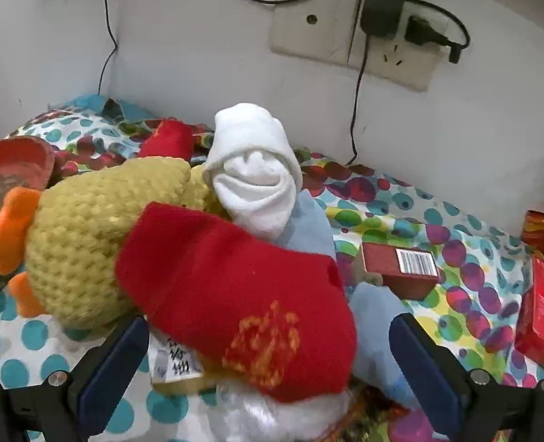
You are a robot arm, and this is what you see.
Question: Please give distance of pixel (407, 271) from pixel (168, 325). Use centimetres. Just the number.
Answer: 15.8

Question: Pick the nearer of pixel (137, 389) and pixel (475, 217).
Answer: pixel (137, 389)

Question: Give me the difference in range between pixel (423, 193) and pixel (407, 271), the first being farther. Use centimetres. Just the number.
Answer: 11.0

